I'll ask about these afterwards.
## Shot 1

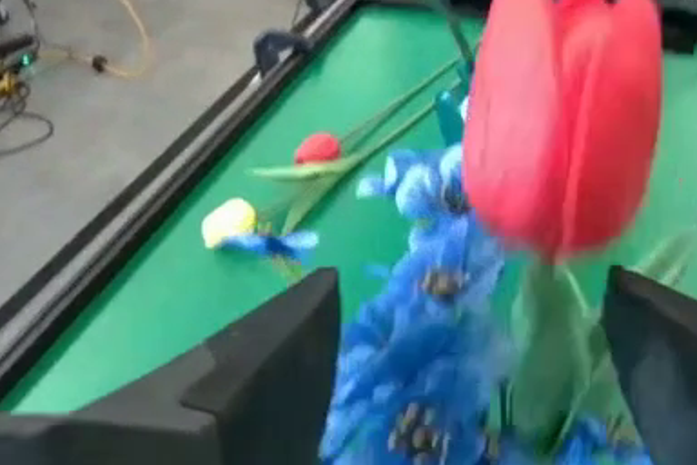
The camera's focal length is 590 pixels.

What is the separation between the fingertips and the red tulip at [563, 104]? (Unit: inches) 1.5 inches in a straight line.
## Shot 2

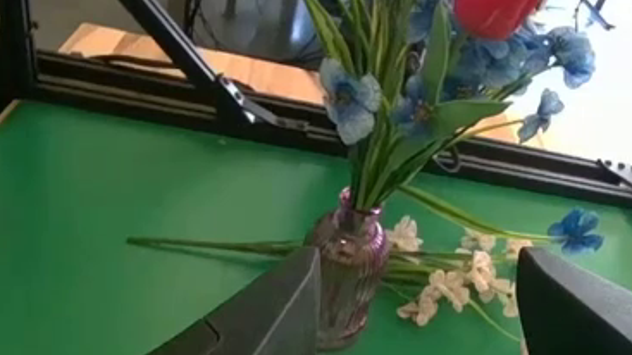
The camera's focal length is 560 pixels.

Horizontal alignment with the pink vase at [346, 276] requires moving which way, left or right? Left, that's it.
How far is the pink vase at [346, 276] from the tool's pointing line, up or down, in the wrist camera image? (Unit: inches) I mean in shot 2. It's 5.4 inches down.
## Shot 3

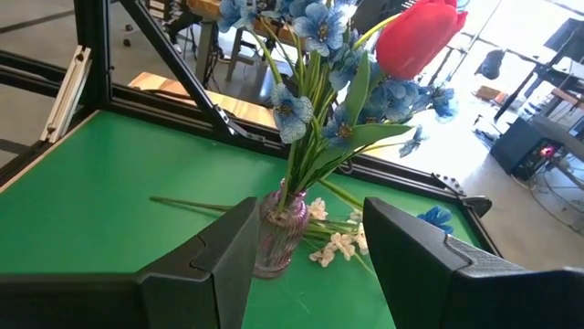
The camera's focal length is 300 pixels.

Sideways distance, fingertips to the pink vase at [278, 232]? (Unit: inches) That's 0.9 inches to the left.
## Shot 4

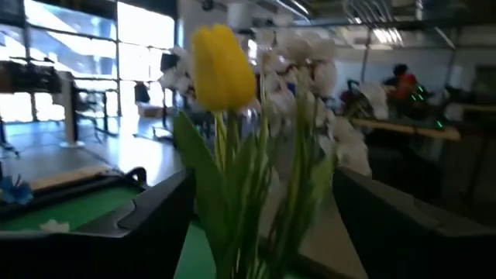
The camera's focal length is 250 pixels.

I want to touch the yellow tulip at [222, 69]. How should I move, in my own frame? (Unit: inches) 0.9 inches to the left, 1.7 inches up and 1.7 inches forward, relative to the hand.
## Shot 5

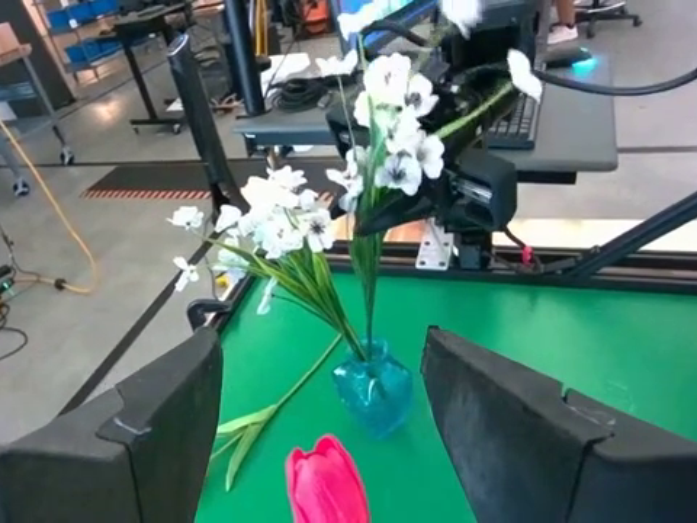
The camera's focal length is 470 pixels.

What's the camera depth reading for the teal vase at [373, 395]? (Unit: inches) Somewhere near 19.6 inches.
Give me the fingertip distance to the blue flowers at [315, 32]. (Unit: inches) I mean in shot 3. 5.2 inches from the fingertips.
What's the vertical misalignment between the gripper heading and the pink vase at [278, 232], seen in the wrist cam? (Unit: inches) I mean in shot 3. 4.9 inches down in the tool frame.
